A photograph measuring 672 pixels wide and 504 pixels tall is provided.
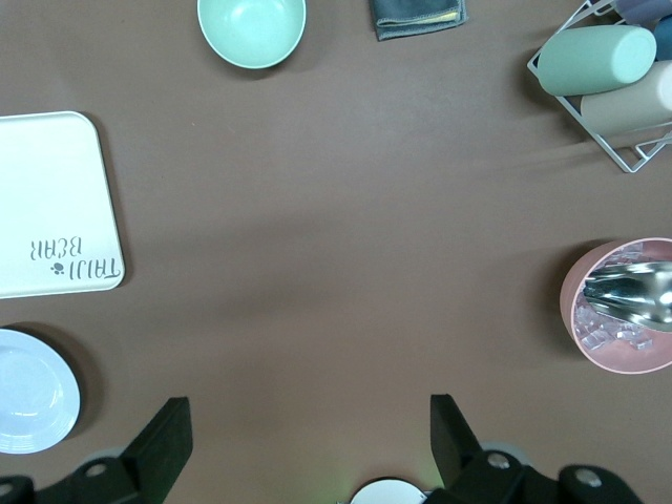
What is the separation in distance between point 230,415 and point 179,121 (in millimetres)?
480

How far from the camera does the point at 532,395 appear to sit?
681 mm

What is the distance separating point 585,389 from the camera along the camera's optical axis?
67.8cm

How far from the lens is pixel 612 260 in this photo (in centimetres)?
59.1

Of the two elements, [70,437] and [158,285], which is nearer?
[158,285]

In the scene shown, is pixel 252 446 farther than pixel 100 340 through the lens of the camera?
Yes

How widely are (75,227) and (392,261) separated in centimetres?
48.7

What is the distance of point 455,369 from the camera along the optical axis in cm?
67.0

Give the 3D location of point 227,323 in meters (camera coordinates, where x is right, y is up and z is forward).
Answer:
(-0.178, -0.113, 0.651)

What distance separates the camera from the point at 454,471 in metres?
0.12

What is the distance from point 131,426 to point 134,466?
2.290 ft

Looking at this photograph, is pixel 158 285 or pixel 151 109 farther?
pixel 158 285

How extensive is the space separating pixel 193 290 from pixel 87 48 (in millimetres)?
372

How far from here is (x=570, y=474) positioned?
3.83 inches

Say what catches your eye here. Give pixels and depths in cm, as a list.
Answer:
- pink bowl (632, 358): 60.5 cm

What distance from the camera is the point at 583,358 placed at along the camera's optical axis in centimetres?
66.5

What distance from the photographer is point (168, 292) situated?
64.0 cm

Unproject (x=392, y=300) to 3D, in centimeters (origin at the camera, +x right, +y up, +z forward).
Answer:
(8.5, -7.5, 64.3)
